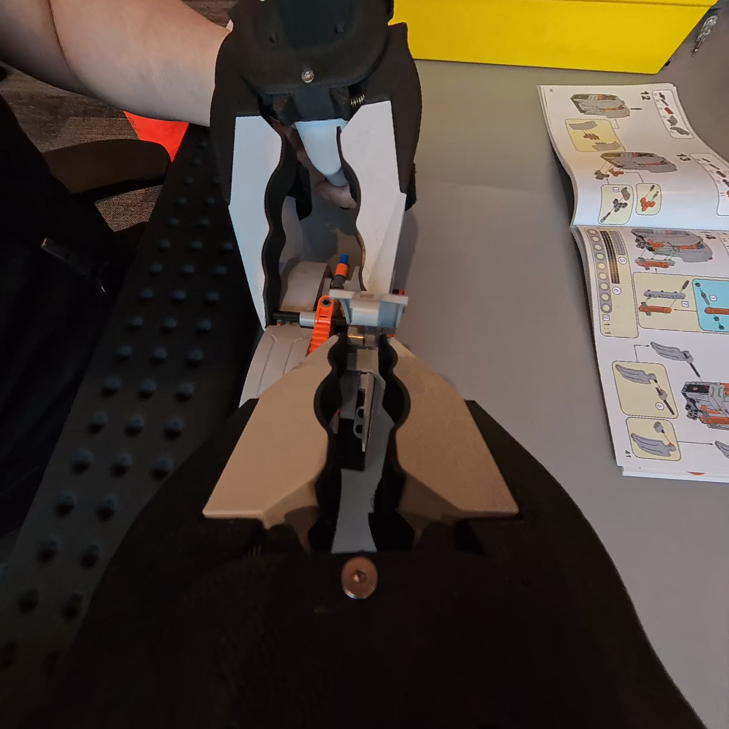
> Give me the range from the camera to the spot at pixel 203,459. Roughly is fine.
~8 centimeters
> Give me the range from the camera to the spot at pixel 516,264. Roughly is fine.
~23 centimeters
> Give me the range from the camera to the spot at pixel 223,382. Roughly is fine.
~19 centimeters
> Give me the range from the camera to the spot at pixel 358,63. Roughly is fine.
~13 centimeters
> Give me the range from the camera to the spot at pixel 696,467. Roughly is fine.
~18 centimeters
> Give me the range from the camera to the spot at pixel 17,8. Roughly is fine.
~22 centimeters
